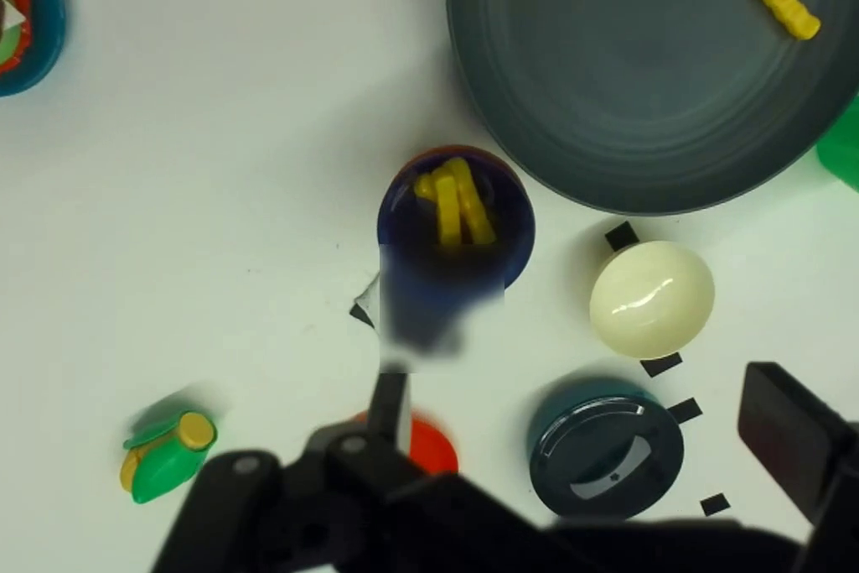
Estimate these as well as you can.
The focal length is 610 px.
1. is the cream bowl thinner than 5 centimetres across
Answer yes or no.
No.
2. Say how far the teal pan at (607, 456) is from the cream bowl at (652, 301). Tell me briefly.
11.9 centimetres
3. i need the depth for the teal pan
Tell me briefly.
The depth is 44.5 centimetres.
